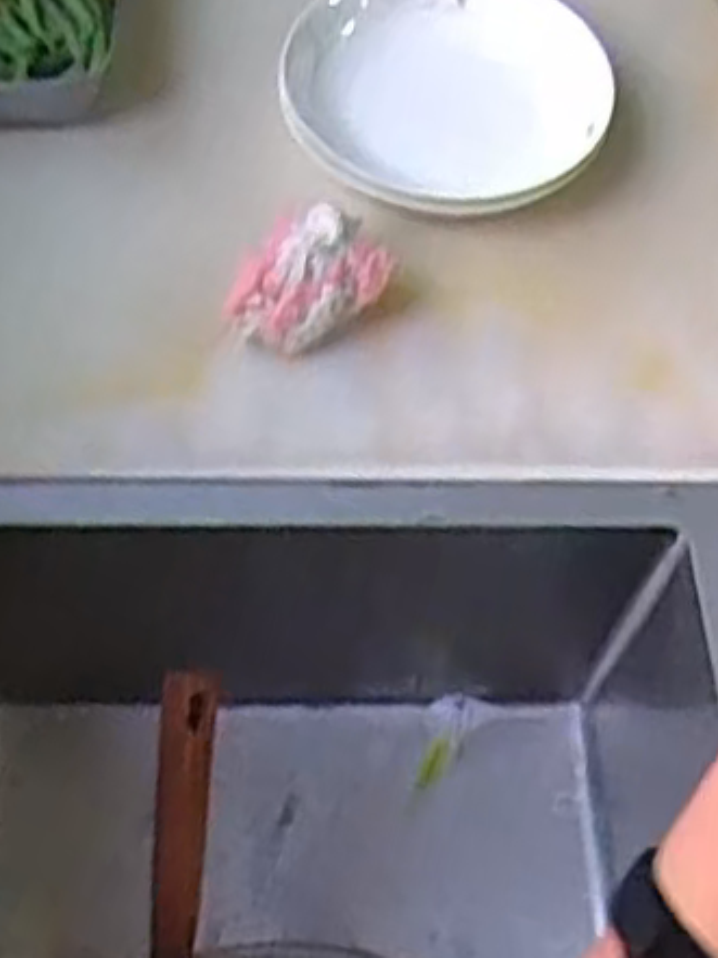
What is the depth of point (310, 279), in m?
0.64
